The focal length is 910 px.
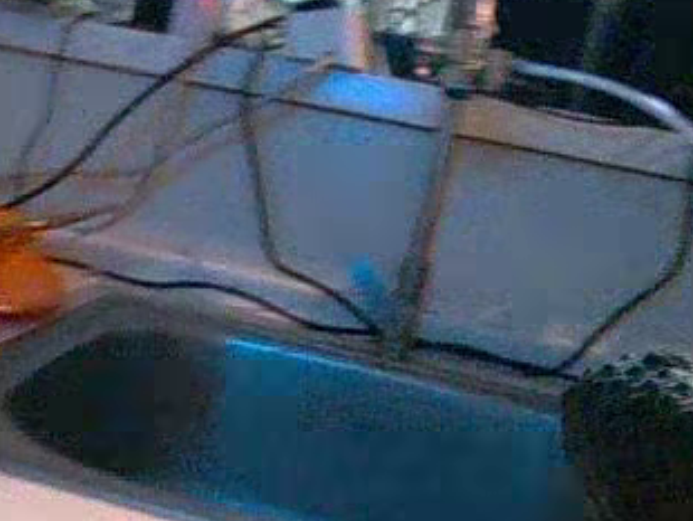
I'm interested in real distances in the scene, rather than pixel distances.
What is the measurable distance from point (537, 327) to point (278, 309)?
235 mm

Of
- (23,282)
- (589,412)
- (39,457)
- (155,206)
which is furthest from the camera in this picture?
(155,206)

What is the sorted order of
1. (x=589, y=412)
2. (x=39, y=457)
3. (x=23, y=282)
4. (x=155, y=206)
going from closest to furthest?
1. (x=589, y=412)
2. (x=39, y=457)
3. (x=23, y=282)
4. (x=155, y=206)

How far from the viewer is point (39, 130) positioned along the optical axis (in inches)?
32.40

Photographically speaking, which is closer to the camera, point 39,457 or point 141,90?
point 39,457

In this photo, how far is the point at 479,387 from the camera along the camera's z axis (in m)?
0.752

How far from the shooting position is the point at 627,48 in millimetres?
851

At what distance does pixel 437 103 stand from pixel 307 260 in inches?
7.01

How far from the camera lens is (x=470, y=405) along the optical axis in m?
0.729

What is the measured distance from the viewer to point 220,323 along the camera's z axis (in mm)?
771

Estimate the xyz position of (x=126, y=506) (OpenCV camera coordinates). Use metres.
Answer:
(-0.102, 0.114, 0.395)

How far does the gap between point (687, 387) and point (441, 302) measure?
2.442 ft

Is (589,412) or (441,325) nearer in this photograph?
(589,412)

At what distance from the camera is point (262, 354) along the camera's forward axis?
740 millimetres

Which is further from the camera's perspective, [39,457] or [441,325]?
[441,325]

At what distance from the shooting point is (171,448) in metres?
0.735

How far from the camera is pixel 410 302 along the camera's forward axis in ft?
2.565

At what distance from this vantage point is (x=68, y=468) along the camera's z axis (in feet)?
1.374

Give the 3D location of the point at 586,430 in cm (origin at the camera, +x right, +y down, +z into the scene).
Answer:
(2.7, 1.9, 10.3)

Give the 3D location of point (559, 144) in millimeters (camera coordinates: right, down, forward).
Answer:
(176, -95, 782)

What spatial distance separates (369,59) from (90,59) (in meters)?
0.254

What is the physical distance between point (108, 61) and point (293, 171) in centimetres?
19.8
